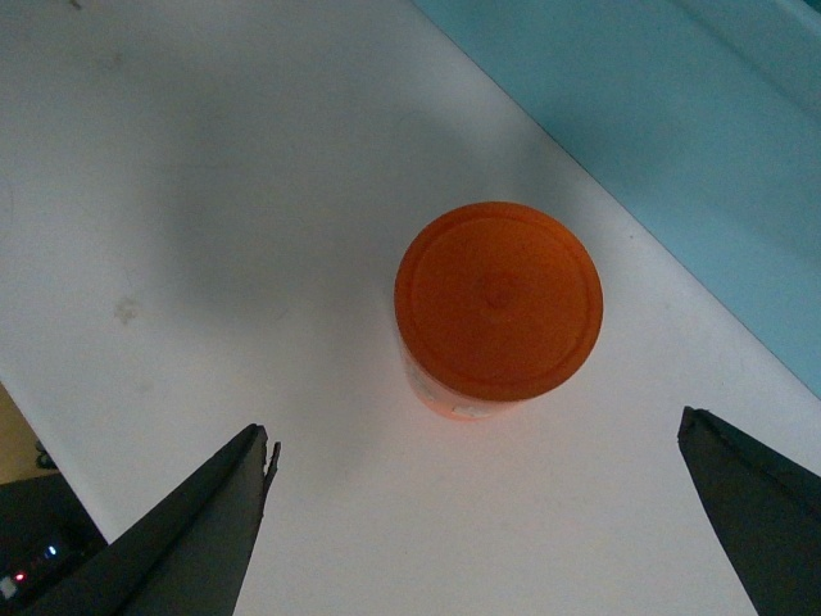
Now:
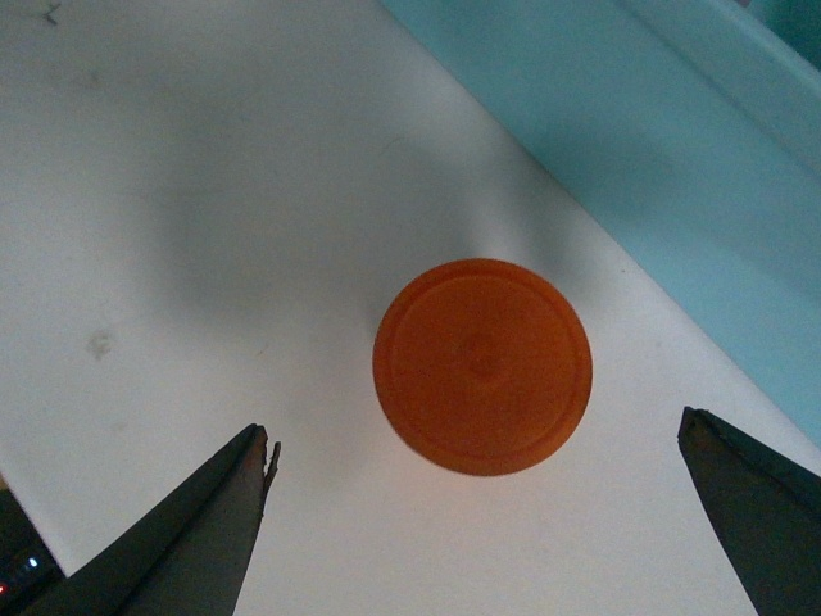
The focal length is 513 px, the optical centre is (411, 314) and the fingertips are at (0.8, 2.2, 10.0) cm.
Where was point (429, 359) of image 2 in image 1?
[448, 293]
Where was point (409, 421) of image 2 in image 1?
[431, 352]
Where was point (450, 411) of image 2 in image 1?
[470, 341]
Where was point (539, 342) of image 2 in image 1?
[550, 277]
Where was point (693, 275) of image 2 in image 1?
[699, 241]
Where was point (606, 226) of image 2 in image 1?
[614, 194]
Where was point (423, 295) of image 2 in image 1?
[441, 234]
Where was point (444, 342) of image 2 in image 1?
[463, 277]
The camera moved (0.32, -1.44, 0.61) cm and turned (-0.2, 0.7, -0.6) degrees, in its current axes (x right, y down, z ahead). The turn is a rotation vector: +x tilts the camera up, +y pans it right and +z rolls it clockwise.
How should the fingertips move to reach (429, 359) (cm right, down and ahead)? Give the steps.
In image 1: (448, 293)
Lens distortion: small
Corrected for the turn = (448, 293) rotated by (0.2, -0.7, 0.6) degrees = (442, 292)
Shift in y = 292 - 359 = -67 px
Pixels from centre = 292 - 314 = -22 px
Depth = (focal length * move down - pixels from centre * move ahead) / shift = (513 * (-1.44) - (-22) * 0.61) / (-67) = (-738.72 - (-13.42)) / (-67) = -725.3 / (-67) = 10.8 cm
Right of the camera = (x - centre x) * depth / focal length = (429 - 411) * 10.8 / 513 = 0.4 cm
Down from the camera = (y - centre y) * depth / focal length = (359 - 314) * 10.8 / 513 = 0.9 cm
Offset = (right, down, depth) - fingertips = (0.4, 0.9, 10.8) - (0.8, 2.2, 10.0) = (-0.4, -1.3, 0.8) cm
Between the fingers? maybe
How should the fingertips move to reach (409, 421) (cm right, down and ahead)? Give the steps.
In image 1: (431, 352)
Lens distortion: small
Corrected for the turn = (431, 352) rotated by (0.2, -0.7, 0.6) degrees = (424, 350)
Shift in y = 350 - 421 = -71 px
Pixels from centre = 350 - 314 = 36 px
Depth = (focal length * move down - pixels from centre * move ahead) / shift = (513 * (-1.44) - 36 * 0.61) / (-71) = (-738.72 - 21.96) / (-71) = -760.68 / (-71) = 10.7 cm
Right of the camera = (x - centre x) * depth / focal length = (409 - 411) * 10.7 / 513 = 0.0 cm
Down from the camera = (y - centre y) * depth / focal length = (421 - 314) * 10.7 / 513 = 2.2 cm
Offset = (right, down, depth) - fingertips = (0.0, 2.2, 10.7) - (0.8, 2.2, 10.0) = (-0.8, 0.0, 0.7) cm
Between the fingers? maybe
